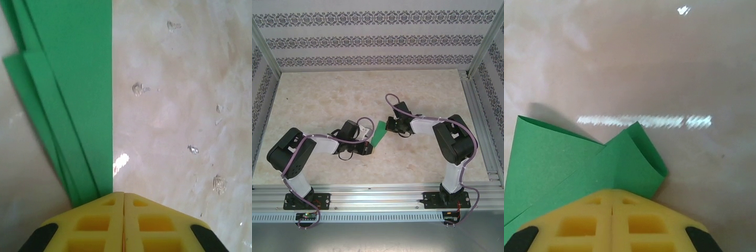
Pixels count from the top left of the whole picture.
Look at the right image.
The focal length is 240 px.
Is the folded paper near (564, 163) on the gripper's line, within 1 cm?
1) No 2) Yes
1
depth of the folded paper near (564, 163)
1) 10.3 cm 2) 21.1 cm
1
